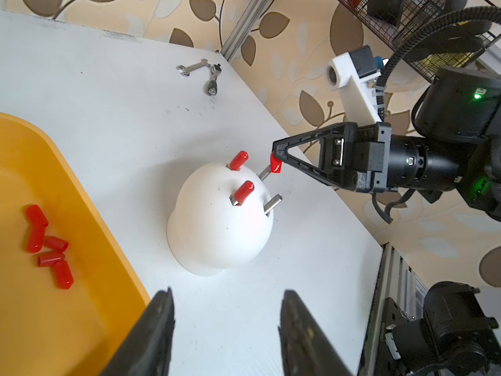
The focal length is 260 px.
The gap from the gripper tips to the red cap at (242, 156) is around 19 centimeters.
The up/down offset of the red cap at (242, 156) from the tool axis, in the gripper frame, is 4 centimeters down.
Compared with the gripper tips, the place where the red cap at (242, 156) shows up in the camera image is higher.
